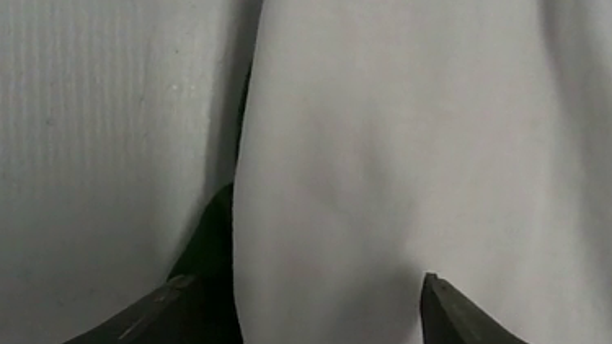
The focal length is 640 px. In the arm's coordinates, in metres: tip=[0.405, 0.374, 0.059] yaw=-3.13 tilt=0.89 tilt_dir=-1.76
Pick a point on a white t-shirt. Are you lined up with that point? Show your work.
White t-shirt: at (555, 72)
Spot straight below the gripper: (302, 288)
Offset right in the picture: about 0.064 m
Offset up in the picture: about 0.055 m
Picture right, in the arm's axes = (cos(yaw), sin(yaw)) = (cos(-3.13), sin(-3.13)) = (-1.000, -0.012)
Picture up, in the arm's axes = (-sin(yaw), cos(yaw)) = (0.012, -1.000)
Move = offset right * picture right + offset up * picture up = 0.064 * (-1.000, -0.012) + 0.055 * (0.012, -1.000) = (-0.063, -0.056) m
Target = tip + move = (0.405, 0.374) + (-0.063, -0.056) = (0.342, 0.318) m
Length of the move = sqrt((-0.063)^2 + (-0.056)^2) = 0.084 m
Lined up (within 0.02 m)? 0.084 >= 0.02, so no
